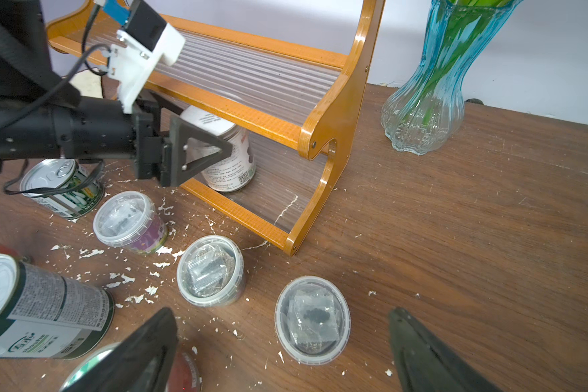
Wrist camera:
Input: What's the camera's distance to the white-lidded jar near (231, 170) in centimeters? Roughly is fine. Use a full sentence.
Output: From the lens, the white-lidded jar near (231, 170) is about 32 cm away.
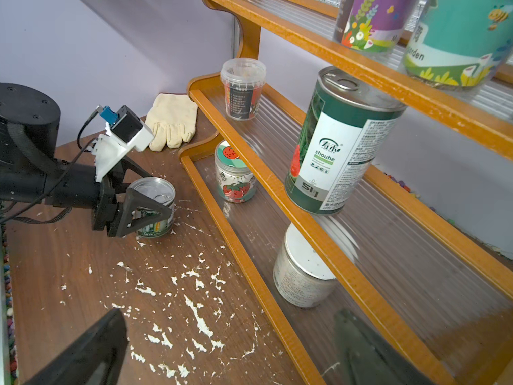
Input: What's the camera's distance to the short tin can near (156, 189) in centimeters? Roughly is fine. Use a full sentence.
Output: From the lens, the short tin can near (156, 189) is about 37 cm away.
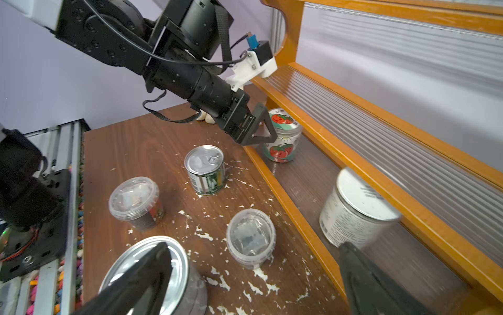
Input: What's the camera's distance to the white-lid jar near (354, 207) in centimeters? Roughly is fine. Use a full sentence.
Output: From the lens, the white-lid jar near (354, 207) is about 22 cm away.
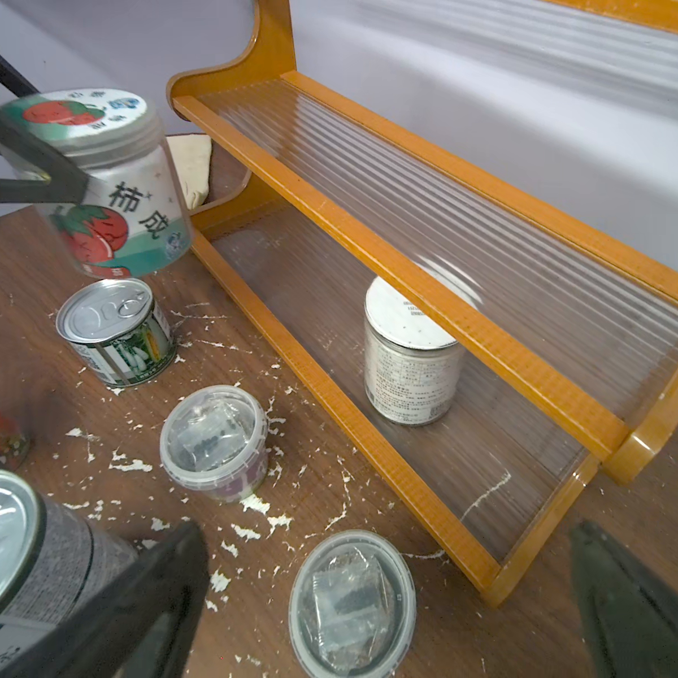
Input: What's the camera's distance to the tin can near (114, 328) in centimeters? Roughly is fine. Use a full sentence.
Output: From the lens, the tin can near (114, 328) is about 32 cm away.
